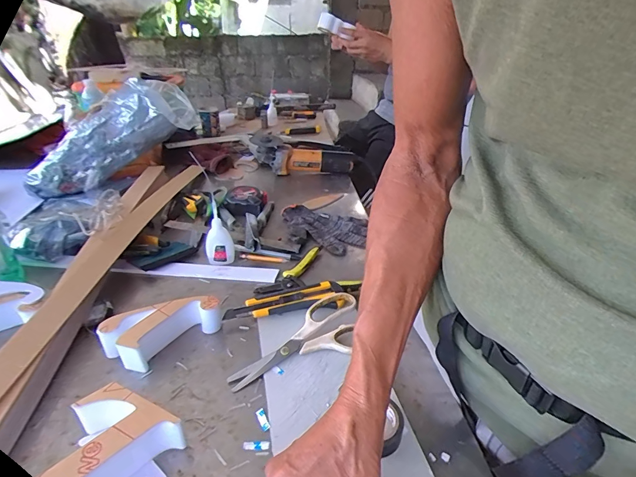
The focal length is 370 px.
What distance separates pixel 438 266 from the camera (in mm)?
352

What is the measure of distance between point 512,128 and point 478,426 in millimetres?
290

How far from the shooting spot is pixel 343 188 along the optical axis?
36.59 inches

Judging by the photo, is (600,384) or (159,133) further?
(159,133)

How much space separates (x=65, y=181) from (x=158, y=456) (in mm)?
682

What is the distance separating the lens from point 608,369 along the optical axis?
214mm

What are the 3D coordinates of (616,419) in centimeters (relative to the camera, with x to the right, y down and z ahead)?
(17.8, 10.8, 22.0)

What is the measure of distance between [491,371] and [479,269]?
0.087m

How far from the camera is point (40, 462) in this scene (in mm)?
339

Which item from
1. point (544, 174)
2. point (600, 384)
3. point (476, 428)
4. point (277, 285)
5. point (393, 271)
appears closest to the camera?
point (600, 384)

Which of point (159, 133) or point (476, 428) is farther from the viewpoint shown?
point (159, 133)

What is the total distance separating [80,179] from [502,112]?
870 millimetres

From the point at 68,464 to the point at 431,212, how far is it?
378 millimetres

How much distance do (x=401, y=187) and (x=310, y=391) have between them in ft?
0.789

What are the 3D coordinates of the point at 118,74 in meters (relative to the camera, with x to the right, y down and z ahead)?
(-0.597, -0.491, 1.104)

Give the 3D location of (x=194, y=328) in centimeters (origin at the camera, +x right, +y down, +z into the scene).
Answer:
(-16.6, 12.0, 49.4)

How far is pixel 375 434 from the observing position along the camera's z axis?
271 mm

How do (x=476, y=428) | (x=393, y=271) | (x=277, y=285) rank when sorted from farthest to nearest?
(x=277, y=285)
(x=476, y=428)
(x=393, y=271)

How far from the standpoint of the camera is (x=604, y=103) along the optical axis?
0.561 feet

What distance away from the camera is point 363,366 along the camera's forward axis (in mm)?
293

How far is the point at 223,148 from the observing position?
111.3 centimetres

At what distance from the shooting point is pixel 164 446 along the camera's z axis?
34.5 cm

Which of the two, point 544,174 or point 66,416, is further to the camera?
point 66,416
